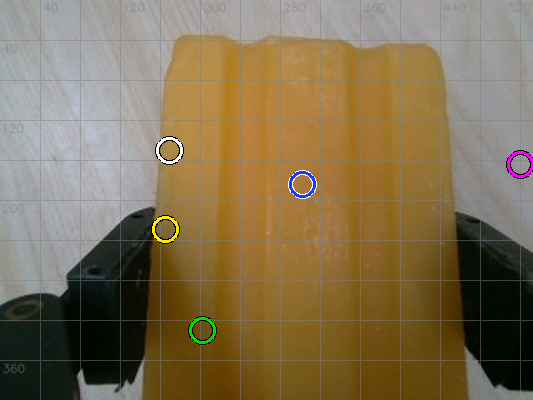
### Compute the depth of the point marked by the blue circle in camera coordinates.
7.9 cm

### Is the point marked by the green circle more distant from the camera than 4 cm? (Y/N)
Y

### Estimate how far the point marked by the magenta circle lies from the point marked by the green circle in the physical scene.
12.0 cm

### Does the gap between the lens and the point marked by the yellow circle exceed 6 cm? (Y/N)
Y

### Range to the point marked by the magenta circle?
12.6 cm

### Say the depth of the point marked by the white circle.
8.1 cm

